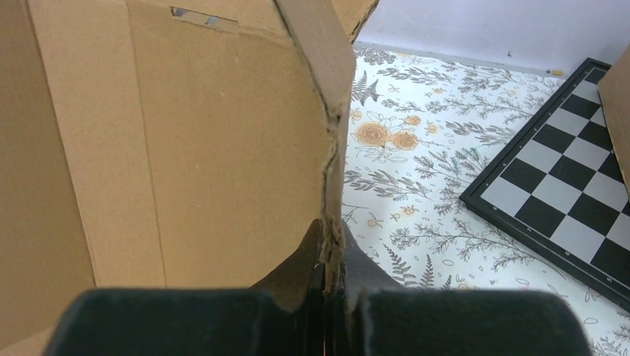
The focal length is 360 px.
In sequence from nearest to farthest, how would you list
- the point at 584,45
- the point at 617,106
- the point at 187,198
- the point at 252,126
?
the point at 252,126
the point at 187,198
the point at 617,106
the point at 584,45

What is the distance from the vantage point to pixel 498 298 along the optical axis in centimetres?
3.2

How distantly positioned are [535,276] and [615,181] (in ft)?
0.441

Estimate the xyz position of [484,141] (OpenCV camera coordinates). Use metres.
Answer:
(0.203, -0.044, 0.418)

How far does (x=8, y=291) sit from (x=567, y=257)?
415mm

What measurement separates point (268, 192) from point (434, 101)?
0.362 meters

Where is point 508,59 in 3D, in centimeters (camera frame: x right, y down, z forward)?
(28.9, -17.8, 51.9)

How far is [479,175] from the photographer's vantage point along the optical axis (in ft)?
1.187

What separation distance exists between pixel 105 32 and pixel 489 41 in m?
0.498

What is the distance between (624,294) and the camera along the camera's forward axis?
0.276 metres

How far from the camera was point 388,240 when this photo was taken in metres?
0.351

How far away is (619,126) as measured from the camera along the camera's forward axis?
36.1 centimetres

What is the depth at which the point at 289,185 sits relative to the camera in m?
0.167

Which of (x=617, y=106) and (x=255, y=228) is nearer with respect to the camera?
(x=255, y=228)

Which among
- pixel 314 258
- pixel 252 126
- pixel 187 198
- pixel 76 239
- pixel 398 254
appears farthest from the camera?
pixel 398 254

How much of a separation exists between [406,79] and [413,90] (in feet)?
0.087

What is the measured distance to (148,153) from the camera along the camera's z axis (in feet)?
0.733

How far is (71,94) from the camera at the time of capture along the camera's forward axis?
210mm

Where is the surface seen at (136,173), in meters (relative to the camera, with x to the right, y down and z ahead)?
(-0.113, -0.003, 0.229)

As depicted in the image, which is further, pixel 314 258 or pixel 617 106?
pixel 617 106

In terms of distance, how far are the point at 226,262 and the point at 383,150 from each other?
0.873 feet

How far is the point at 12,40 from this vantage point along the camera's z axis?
7.54 inches

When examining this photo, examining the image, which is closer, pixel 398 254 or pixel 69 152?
pixel 69 152
